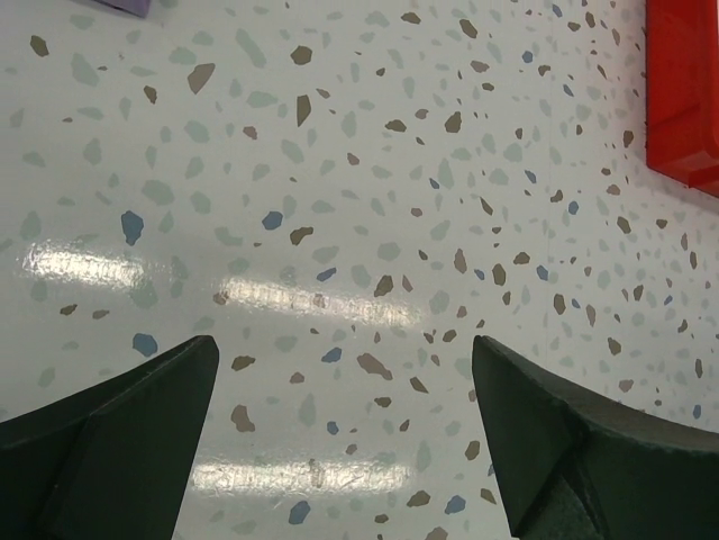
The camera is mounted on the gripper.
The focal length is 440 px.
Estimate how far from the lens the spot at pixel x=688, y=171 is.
Around 46.8 centimetres
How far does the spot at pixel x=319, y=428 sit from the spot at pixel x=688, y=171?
Around 46.8 centimetres
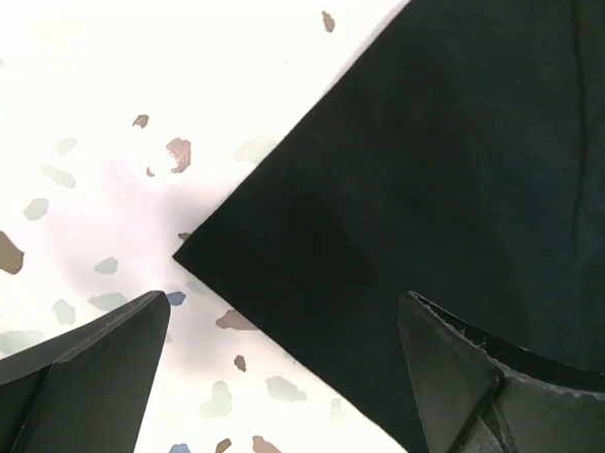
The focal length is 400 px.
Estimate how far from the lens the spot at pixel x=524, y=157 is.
Around 16.5 centimetres
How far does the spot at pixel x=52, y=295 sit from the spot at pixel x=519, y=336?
Around 20.9 centimetres
